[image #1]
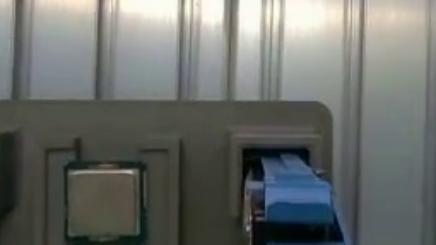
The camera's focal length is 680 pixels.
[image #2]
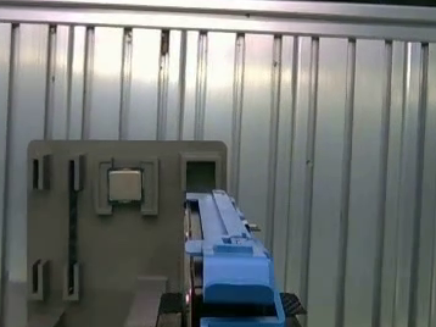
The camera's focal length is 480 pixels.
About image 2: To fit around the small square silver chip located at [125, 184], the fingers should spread 3.3 cm.
